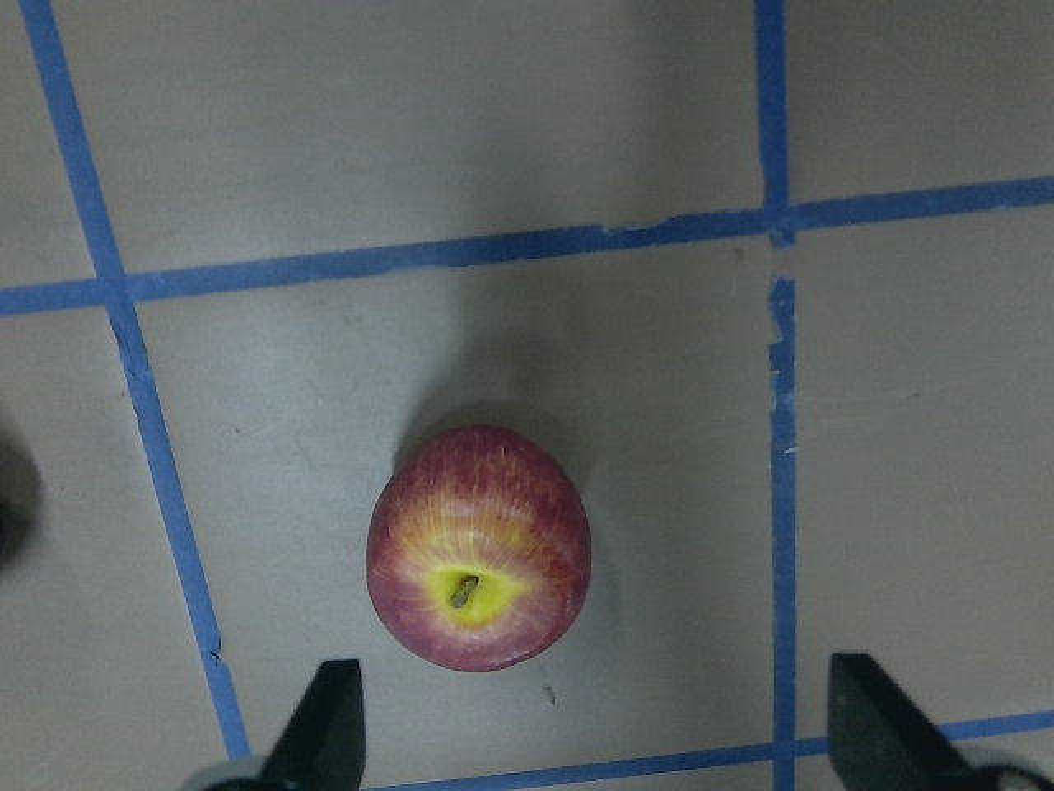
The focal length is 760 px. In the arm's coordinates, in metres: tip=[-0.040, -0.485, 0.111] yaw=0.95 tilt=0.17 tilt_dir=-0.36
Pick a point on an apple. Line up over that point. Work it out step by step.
Apple: pixel (476, 549)
Spot straight below the gripper: (554, 480)
Offset right in the picture ≈ -0.027 m
Offset up in the picture ≈ -0.014 m
Picture right, in the arm's axes = (cos(yaw), sin(yaw)) = (cos(0.95), sin(0.95)) = (0.582, 0.813)
Picture up, in the arm's axes = (-sin(yaw), cos(yaw)) = (-0.813, 0.582)
Move = offset right × picture right + offset up × picture up = -0.027 × (0.582, 0.813) + (-0.014) × (-0.813, 0.582) = (-0.004, -0.030) m
Target = tip + move = (-0.040, -0.485) + (-0.004, -0.030) = (-0.044, -0.515) m
Length of the move = √((-0.004)² + (-0.030)²) = 0.030 m
Lined up to begin with (within 0.02 m)? 0.030 ≥ 0.02, so no
